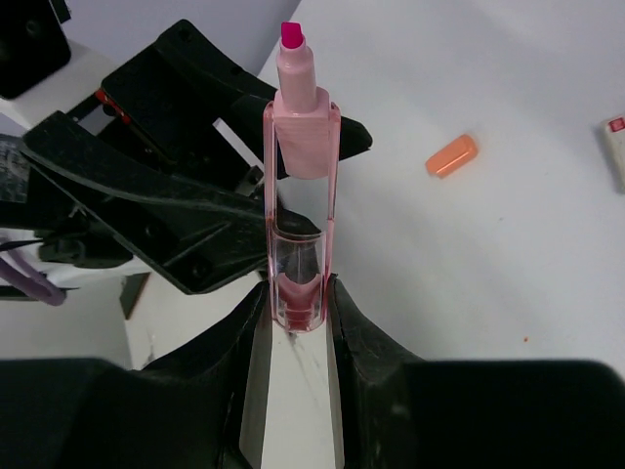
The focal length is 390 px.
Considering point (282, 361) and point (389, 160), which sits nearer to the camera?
point (389, 160)

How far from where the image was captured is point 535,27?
0.31m

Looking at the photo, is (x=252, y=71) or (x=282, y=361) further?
(x=252, y=71)

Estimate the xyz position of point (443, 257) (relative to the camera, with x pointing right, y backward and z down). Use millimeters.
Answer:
(120, -358, 19)

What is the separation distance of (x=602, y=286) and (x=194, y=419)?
310mm

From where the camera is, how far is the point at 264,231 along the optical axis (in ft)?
0.51

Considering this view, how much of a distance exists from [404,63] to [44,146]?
0.36m

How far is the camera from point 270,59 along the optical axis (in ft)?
1.92

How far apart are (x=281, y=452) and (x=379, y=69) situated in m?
0.49

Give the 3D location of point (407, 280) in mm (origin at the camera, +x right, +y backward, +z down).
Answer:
(93, -384, 43)

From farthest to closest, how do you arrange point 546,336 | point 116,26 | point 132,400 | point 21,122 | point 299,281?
1. point 116,26
2. point 546,336
3. point 21,122
4. point 299,281
5. point 132,400

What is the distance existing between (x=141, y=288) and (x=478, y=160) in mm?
770

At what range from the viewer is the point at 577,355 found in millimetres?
278

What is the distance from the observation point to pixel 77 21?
478 millimetres

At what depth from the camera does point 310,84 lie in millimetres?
115

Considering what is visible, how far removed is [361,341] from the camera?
0.09 metres

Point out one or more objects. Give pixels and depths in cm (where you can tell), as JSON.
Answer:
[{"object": "table", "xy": [508, 293], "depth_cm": 31.6}, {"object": "pink highlighter", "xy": [298, 195], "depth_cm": 51.3}, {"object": "eraser", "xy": [615, 147]}]

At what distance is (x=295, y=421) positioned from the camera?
0.48 metres
